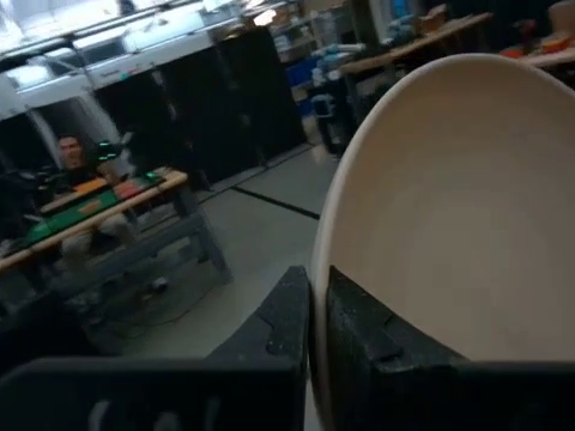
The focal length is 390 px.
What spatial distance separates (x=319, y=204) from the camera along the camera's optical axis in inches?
143.63

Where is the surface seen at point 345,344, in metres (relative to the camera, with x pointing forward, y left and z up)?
(0.075, -0.011, -0.025)

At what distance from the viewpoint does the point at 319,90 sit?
4.32 m

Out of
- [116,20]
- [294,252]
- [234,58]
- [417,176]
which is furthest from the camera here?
[234,58]

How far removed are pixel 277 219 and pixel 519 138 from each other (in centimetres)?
345.5

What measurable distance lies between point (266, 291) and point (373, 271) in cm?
245.3

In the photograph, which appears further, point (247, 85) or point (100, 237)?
point (247, 85)

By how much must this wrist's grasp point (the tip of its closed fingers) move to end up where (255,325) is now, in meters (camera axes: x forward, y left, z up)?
(-0.039, 0.014, 0.000)

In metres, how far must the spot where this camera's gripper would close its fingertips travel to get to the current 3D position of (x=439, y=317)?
0.06

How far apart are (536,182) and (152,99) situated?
4815 millimetres

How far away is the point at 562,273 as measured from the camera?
163 millimetres

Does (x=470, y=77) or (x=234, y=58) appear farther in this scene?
(x=234, y=58)

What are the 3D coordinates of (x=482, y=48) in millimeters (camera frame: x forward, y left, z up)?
(3470, -1732, 1488)

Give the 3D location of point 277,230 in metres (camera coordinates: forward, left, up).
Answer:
(3.403, 0.091, -0.132)

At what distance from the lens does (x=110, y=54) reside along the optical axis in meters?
4.22

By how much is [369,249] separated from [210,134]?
193.38 inches

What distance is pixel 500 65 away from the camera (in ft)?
0.50

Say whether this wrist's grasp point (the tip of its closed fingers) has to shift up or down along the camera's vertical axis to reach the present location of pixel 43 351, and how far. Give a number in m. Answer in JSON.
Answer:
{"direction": "down", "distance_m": 0.690}

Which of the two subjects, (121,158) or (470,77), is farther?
(121,158)

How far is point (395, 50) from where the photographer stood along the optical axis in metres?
3.57

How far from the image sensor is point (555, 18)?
2.69 meters

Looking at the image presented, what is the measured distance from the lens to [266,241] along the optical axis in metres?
3.26

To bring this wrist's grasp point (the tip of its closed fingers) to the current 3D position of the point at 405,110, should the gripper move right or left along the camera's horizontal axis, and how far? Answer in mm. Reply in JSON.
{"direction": "right", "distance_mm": 34}

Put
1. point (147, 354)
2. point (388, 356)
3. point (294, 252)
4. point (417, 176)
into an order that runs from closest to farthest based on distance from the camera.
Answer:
point (388, 356) → point (417, 176) → point (147, 354) → point (294, 252)

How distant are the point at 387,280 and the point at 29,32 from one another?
4893 mm

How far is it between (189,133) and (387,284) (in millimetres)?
4877

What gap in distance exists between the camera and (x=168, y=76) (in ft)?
14.85
